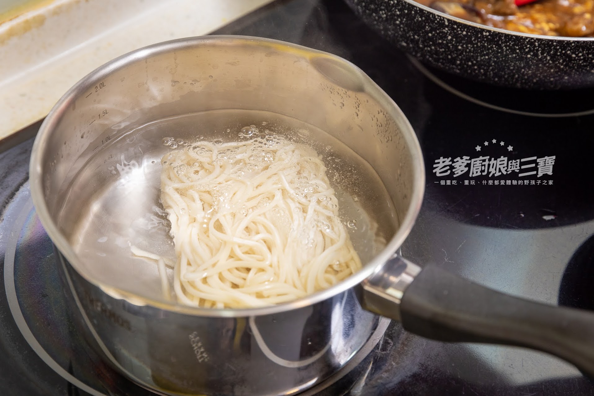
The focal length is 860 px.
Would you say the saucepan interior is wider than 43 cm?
no
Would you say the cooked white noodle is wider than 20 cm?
no
